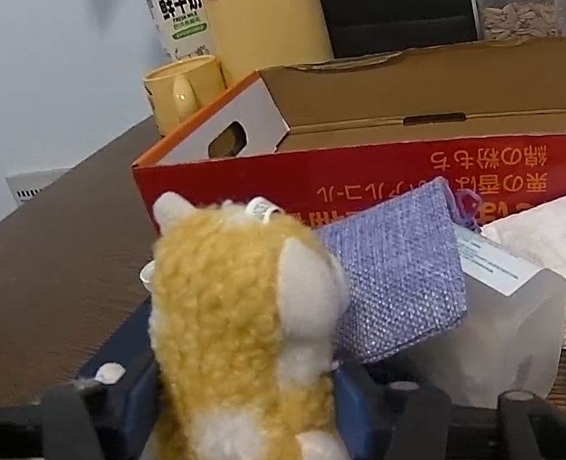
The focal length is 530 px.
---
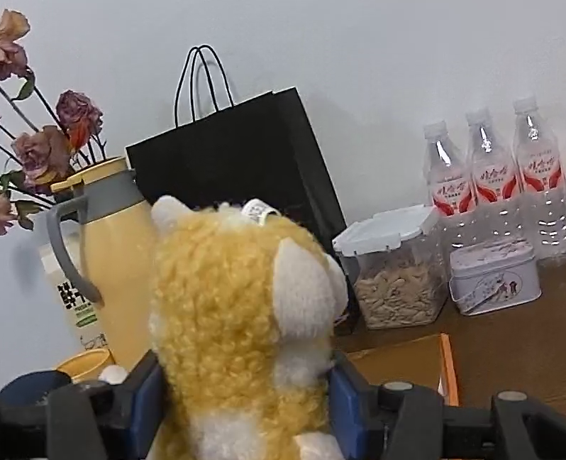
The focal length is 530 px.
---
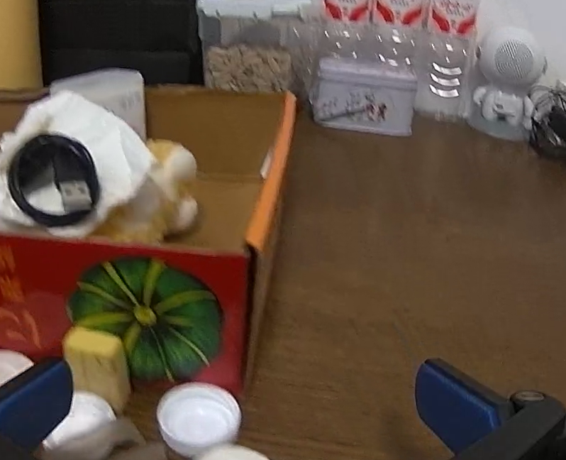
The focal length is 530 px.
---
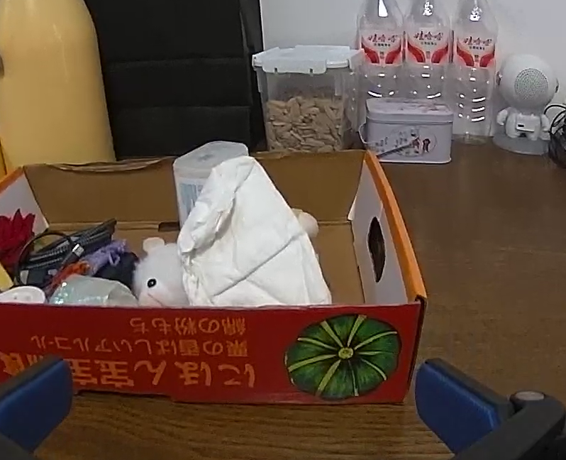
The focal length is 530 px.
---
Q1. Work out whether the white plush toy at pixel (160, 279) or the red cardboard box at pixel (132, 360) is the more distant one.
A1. The white plush toy

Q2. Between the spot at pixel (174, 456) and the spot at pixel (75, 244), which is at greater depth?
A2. The spot at pixel (75, 244)

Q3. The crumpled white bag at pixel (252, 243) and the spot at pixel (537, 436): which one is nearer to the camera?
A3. The spot at pixel (537, 436)

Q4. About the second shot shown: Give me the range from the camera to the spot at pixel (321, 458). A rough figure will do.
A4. Approximately 11 centimetres

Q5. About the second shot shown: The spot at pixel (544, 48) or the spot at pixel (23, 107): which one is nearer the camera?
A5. The spot at pixel (544, 48)

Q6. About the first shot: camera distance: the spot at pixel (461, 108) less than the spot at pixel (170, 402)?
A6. Nope

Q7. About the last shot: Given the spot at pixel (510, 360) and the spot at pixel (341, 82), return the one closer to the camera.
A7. The spot at pixel (510, 360)

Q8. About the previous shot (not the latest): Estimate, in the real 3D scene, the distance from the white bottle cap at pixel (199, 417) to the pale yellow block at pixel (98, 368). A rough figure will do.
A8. Approximately 4 centimetres

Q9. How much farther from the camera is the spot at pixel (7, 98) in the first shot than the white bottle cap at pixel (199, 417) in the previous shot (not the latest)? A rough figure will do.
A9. 99 centimetres

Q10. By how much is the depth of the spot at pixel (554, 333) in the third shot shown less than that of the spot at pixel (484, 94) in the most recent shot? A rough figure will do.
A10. 40 centimetres

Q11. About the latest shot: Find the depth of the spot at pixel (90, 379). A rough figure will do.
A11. Approximately 28 centimetres

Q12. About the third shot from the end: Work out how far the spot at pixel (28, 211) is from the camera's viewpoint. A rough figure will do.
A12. Approximately 74 centimetres

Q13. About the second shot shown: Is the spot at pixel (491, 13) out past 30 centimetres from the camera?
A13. Yep

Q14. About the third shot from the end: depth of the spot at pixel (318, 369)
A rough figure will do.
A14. Approximately 12 centimetres

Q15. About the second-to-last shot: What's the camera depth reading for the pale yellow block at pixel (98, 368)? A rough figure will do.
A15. Approximately 18 centimetres

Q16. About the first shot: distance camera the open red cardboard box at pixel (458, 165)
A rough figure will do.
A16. Approximately 25 centimetres

